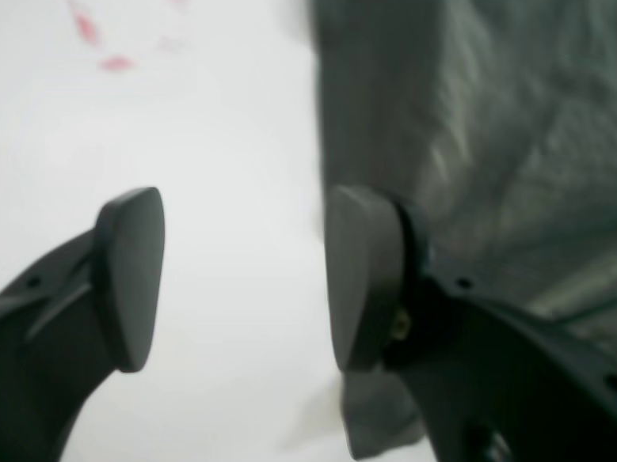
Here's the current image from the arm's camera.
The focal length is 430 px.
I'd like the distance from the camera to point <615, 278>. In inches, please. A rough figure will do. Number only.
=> 11
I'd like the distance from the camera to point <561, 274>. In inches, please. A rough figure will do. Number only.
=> 11
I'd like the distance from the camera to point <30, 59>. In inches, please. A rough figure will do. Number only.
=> 13
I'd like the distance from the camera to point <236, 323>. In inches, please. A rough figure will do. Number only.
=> 12
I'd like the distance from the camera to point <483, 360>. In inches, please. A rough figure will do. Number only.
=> 3
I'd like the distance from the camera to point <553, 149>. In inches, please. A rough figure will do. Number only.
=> 11
